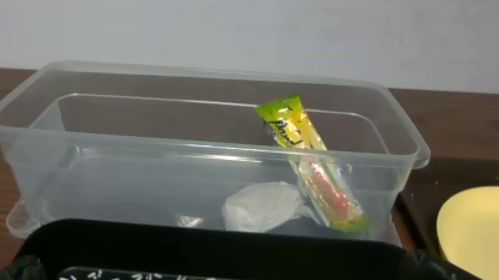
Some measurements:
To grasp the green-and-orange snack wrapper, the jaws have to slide right.
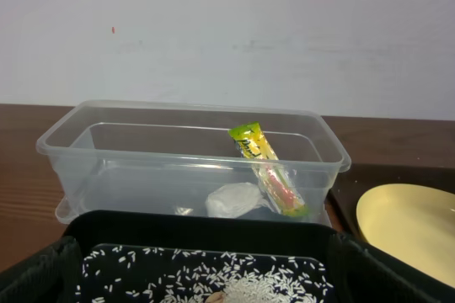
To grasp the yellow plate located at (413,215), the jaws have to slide right.
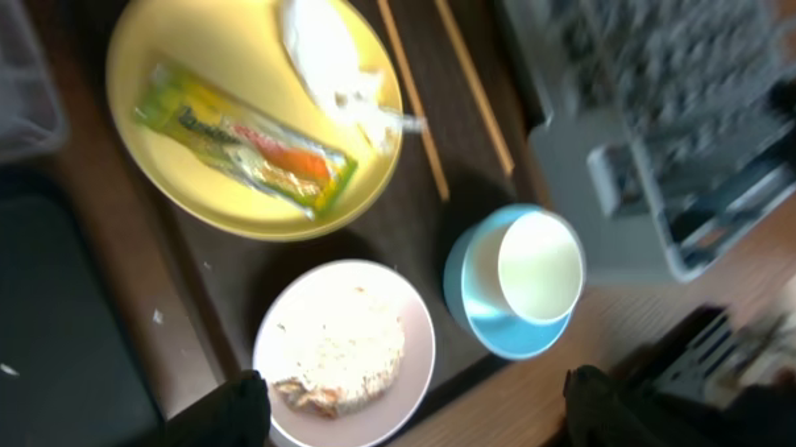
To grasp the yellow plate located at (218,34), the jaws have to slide left.
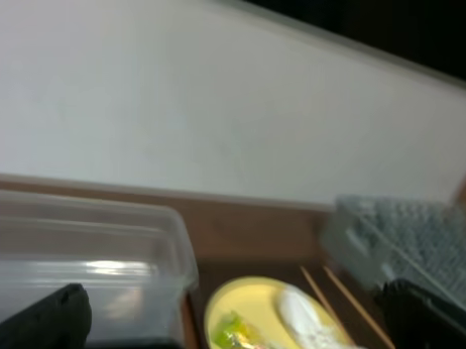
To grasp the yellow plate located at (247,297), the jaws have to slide right.
